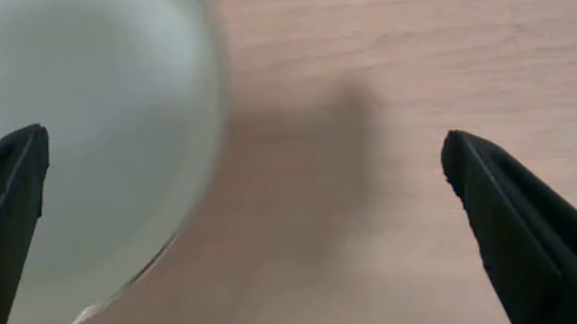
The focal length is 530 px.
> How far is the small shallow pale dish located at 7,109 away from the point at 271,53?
about 3.8 inches
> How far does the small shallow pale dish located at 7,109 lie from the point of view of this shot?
about 6.9 inches
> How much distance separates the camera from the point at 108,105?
about 6.9 inches
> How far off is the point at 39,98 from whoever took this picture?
about 6.9 inches
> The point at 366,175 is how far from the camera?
about 6.5 inches
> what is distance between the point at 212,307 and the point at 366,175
about 2.4 inches
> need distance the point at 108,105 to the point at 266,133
about 2.2 inches
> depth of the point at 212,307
about 6.1 inches
